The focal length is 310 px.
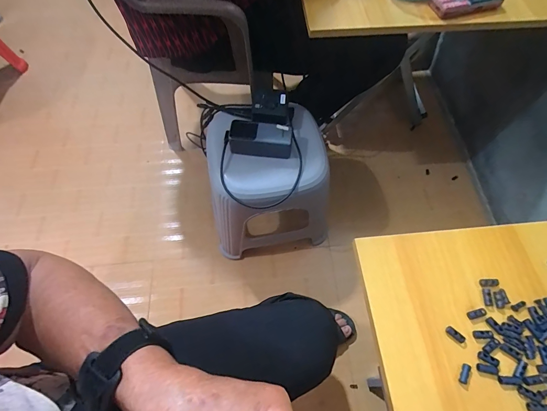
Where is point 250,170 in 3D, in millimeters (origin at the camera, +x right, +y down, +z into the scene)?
(-49, -76, 663)

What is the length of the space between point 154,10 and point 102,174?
554 mm

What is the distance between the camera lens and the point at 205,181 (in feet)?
3.239

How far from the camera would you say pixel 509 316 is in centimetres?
32.9

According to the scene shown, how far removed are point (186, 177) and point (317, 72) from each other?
0.527m

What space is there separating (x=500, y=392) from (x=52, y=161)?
1192 millimetres

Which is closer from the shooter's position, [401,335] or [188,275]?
[401,335]

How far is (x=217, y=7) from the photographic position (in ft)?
1.993

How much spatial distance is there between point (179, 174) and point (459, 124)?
3.206ft

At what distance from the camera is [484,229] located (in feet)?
1.237

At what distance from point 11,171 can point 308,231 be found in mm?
966

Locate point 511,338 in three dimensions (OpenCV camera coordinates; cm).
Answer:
(24.5, 13.7, 31.9)

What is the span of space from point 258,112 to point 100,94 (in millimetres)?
941

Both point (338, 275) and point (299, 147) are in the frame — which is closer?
point (299, 147)

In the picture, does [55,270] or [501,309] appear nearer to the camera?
[55,270]

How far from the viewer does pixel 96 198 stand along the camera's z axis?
3.081 ft

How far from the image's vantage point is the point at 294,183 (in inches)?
25.38

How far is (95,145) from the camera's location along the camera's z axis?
1.042 meters

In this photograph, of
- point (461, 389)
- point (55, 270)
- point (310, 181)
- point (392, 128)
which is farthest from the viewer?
point (392, 128)

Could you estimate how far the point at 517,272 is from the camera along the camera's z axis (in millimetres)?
352

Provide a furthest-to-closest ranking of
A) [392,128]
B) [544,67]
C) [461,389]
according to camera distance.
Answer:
[392,128] → [544,67] → [461,389]

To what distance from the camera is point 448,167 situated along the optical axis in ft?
3.357

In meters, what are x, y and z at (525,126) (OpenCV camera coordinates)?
(0.649, -0.203, 0.797)
